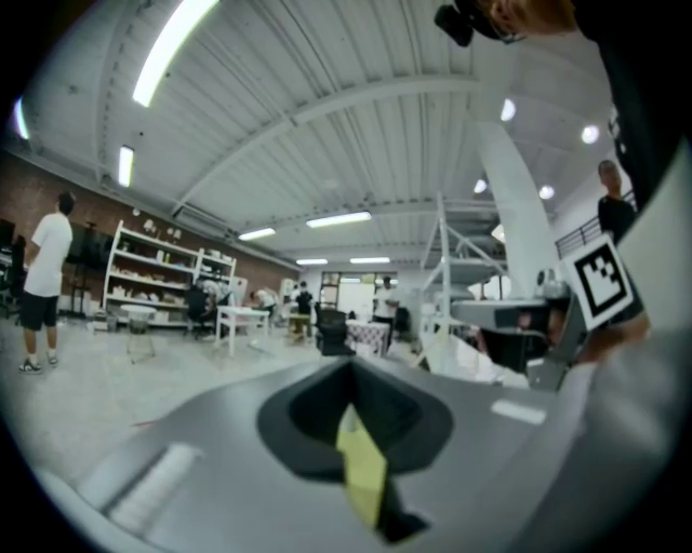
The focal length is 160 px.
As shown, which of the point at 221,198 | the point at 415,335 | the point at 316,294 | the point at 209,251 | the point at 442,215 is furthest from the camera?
the point at 316,294

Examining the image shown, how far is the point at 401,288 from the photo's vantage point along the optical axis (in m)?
5.299

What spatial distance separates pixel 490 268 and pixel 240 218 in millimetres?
4601

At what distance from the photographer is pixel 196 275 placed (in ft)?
9.820

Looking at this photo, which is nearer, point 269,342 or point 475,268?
point 475,268

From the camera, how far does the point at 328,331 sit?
7.672 ft

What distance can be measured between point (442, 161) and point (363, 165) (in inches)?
40.00

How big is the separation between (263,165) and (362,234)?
272.2 cm

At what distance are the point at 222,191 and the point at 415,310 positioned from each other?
5.966 metres

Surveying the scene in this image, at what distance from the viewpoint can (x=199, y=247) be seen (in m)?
3.333

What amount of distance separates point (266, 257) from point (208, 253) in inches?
76.15

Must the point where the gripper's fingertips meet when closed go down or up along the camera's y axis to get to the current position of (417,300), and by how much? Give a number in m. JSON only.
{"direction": "down", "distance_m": 0.721}

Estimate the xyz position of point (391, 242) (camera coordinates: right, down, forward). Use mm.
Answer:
(1207, -955, 4293)

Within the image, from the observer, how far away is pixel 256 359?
2.338 metres

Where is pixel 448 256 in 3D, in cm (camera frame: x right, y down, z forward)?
(69.0, -14.4, 101.1)

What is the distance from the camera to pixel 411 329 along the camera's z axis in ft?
16.511

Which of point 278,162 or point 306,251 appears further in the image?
point 306,251

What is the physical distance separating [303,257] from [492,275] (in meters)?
5.066

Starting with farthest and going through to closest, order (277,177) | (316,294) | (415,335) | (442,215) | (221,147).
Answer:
(316,294) → (415,335) → (277,177) → (221,147) → (442,215)

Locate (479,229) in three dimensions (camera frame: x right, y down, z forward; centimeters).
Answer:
(121.0, -44.2, 122.7)

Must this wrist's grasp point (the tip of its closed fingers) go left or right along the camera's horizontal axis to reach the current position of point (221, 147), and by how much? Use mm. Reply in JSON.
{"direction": "left", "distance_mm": 1647}

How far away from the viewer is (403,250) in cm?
434.7

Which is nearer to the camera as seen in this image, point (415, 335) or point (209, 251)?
point (209, 251)

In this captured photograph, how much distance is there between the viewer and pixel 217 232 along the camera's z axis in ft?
11.212

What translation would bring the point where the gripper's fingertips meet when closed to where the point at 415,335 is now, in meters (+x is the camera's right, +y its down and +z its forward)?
(2.226, 1.850, 4.846)

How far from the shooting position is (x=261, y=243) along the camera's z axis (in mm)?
5051

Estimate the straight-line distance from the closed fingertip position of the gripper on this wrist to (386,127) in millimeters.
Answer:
2070
